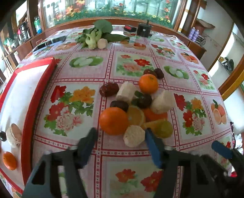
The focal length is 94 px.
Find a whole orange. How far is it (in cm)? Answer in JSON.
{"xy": [113, 121], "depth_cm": 10.3}
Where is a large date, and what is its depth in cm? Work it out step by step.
Pixel: (109, 89)
Endpoints: (99, 93), (118, 86)
Span in the image = √((118 - 99)² + (93 - 86)²) = 20 px
Actual span ≈ 3.1 cm
Depth = focal length · actual span / span in the image = 94 · 3.1 / 20 = 14.6 cm
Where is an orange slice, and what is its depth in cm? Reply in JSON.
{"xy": [135, 116], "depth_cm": 14.0}
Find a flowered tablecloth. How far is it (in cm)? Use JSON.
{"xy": [85, 76], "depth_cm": 17.0}
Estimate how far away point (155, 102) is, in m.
0.132
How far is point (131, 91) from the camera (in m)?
0.135
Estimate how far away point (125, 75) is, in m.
0.180
